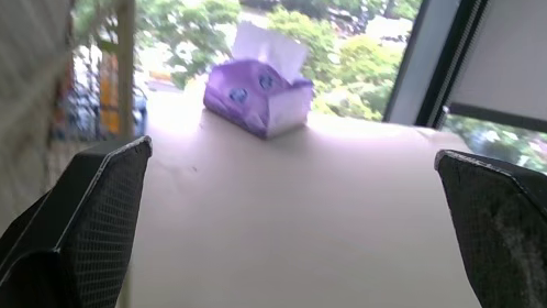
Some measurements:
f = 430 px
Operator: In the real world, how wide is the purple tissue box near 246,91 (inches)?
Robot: Approx. 3.4 in.
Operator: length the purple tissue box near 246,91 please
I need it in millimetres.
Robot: Approx. 145 mm.
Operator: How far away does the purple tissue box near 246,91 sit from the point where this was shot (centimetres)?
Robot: Approx. 53.1 cm.
